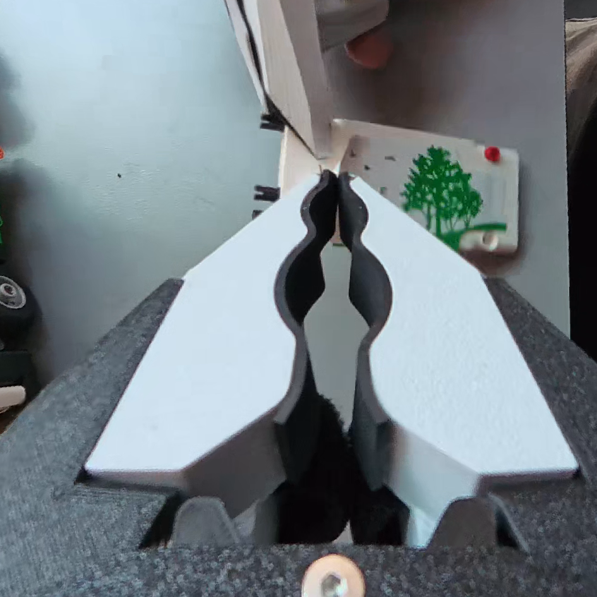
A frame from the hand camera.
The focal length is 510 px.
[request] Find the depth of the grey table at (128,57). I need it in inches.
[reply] 9.6 inches
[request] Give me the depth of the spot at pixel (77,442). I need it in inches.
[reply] 2.9 inches
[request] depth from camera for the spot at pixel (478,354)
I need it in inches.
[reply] 3.2 inches
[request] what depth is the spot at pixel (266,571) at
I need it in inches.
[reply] 2.2 inches
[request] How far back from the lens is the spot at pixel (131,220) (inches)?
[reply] 9.3 inches
